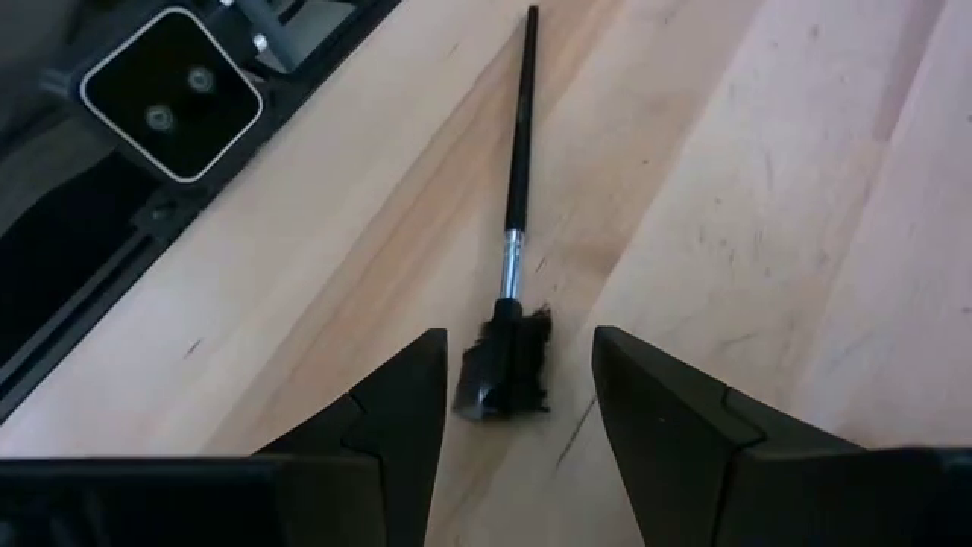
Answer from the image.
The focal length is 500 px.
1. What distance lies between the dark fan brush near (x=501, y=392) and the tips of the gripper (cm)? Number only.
1.2
